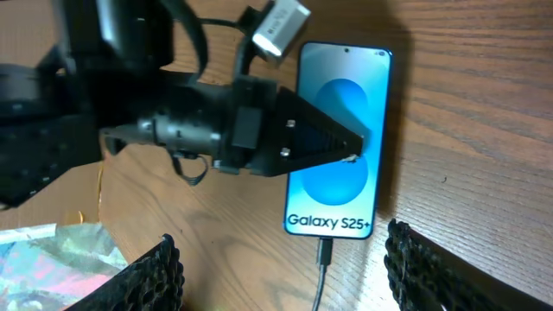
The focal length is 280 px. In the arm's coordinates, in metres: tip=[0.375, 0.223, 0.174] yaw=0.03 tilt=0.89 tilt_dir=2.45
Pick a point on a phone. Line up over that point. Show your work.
Phone: at (342, 70)
Going straight down, the gripper lands at: (425, 215)
Offset right in the picture ~ -0.037 m
Offset up in the picture ~ 0.113 m
Picture right, in the arm's axes = (cos(yaw), sin(yaw)) = (cos(0.03), sin(0.03)) = (1.000, 0.030)
Picture up, in the arm's axes = (-sin(yaw), cos(yaw)) = (-0.030, 1.000)
Move = offset right * picture right + offset up * picture up = -0.037 * (1.000, 0.030) + 0.113 * (-0.030, 1.000) = (-0.040, 0.112) m
New position = tip + move = (0.375, 0.223) + (-0.040, 0.112) = (0.335, 0.335) m
Length of the move = sqrt((-0.040)**2 + 0.112**2) = 0.119 m
Lined up to begin with (within 0.02 m)? 0.119 >= 0.02, so no
